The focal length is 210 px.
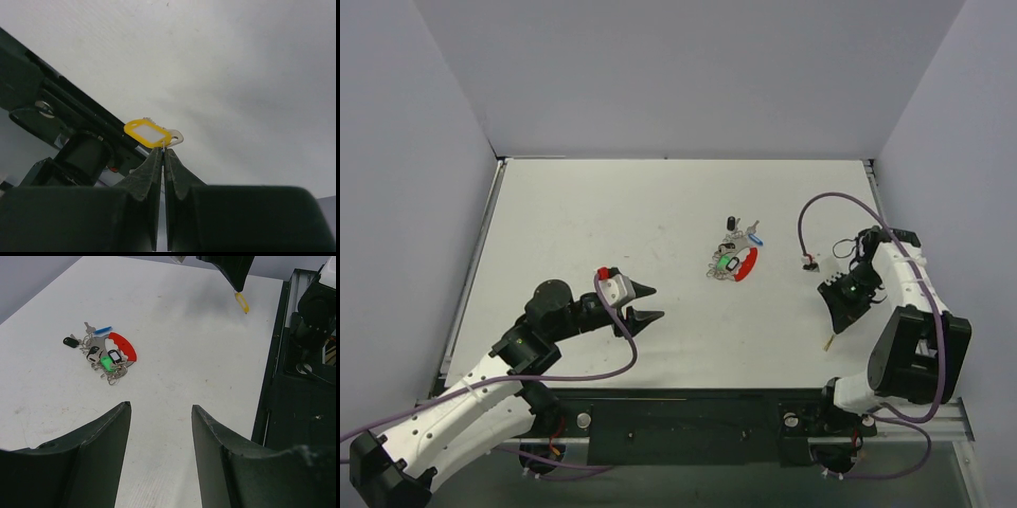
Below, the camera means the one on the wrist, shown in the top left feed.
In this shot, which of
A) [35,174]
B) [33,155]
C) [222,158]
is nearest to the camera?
[35,174]

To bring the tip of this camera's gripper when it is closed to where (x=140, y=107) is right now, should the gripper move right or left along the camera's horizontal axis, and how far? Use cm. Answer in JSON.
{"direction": "left", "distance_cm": 2.8}

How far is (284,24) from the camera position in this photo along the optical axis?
5.66 inches

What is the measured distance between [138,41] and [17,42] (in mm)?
151

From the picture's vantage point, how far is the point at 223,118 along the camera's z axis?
21.6cm

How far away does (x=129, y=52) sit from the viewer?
19.4cm

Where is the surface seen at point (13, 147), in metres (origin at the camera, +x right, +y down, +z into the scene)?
(-0.317, 0.046, 0.422)

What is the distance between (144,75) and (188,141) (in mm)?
99

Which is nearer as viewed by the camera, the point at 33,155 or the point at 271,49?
the point at 271,49

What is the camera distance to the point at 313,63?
15.6cm

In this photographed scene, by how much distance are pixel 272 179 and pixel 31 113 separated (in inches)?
13.72

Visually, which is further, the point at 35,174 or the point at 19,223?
the point at 35,174

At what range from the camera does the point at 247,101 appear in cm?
19.5

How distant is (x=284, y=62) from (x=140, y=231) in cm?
16.6

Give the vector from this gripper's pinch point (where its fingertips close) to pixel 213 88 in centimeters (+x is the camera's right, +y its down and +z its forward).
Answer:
(4.7, -5.3, 4.6)

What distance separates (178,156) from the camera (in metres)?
0.28

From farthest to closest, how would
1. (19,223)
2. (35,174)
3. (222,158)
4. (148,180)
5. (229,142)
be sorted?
(222,158), (229,142), (35,174), (148,180), (19,223)

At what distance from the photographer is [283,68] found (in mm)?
164

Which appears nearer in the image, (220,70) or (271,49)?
(271,49)

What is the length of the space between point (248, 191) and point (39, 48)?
0.849ft

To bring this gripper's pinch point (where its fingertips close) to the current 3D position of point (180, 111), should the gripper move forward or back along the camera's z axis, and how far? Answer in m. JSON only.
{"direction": "forward", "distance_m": 0.077}

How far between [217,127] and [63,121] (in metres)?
0.21

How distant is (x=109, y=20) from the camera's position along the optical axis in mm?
178

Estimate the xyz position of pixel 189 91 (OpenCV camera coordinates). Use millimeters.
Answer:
(23, -33, 205)

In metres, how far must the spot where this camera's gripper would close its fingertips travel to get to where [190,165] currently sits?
0.15

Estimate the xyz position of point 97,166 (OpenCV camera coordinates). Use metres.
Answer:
(-0.086, 0.051, 0.258)

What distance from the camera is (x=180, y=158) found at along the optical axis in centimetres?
28.4
